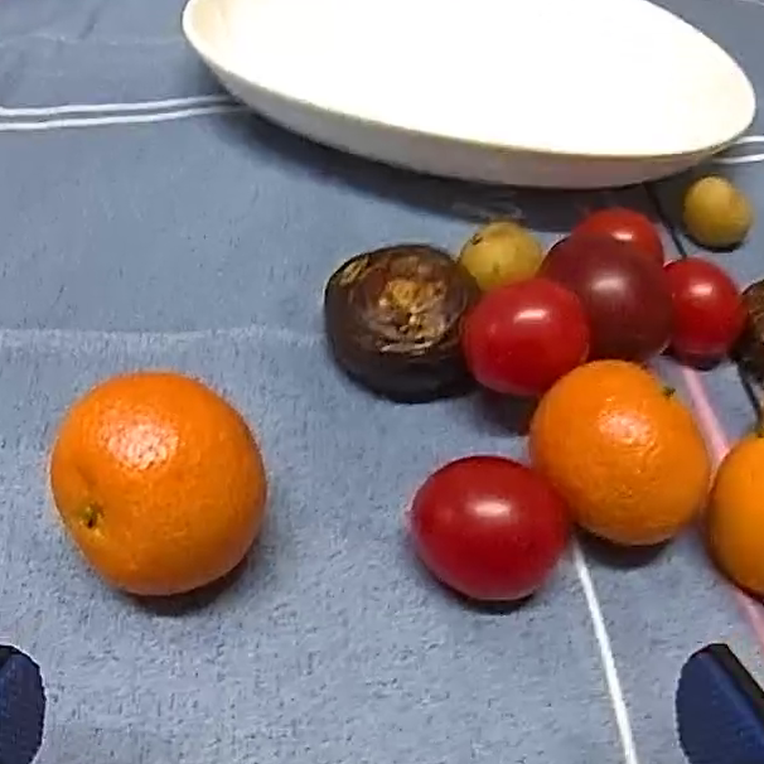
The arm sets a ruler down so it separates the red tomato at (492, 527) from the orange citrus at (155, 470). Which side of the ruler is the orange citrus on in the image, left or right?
left
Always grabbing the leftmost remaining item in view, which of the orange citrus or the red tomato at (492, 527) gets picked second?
the red tomato
